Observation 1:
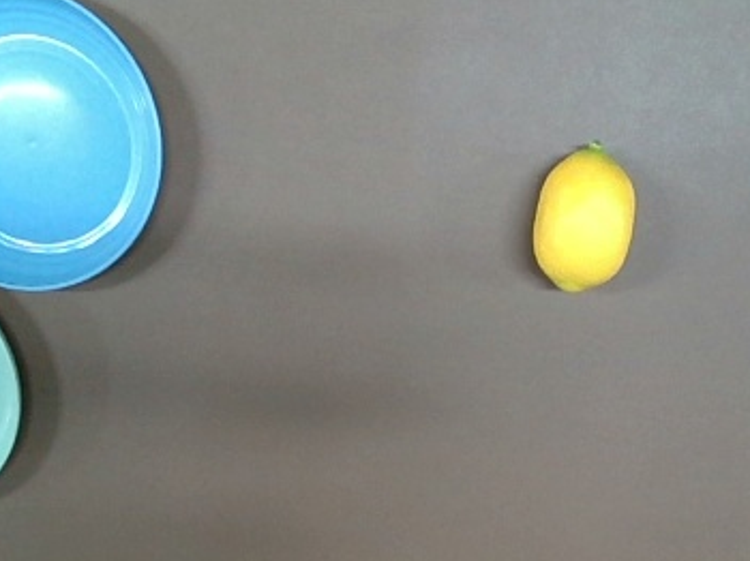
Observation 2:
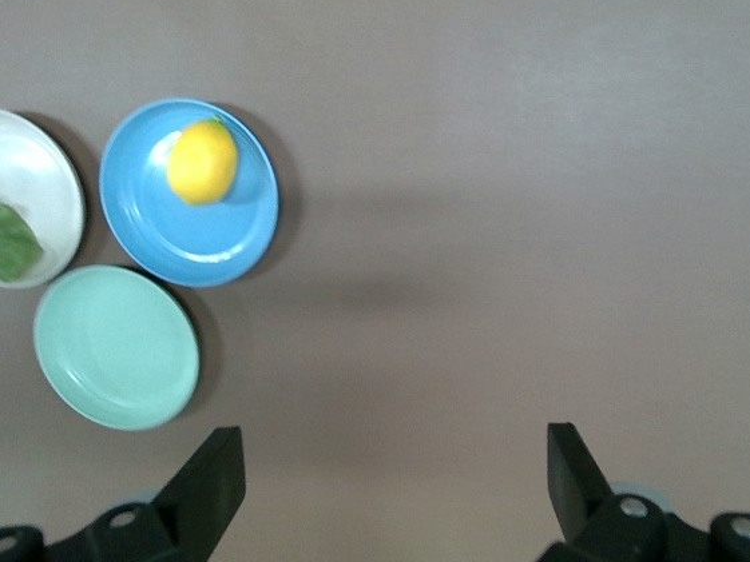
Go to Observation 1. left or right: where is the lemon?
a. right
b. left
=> a
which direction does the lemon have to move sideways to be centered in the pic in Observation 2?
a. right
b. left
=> a
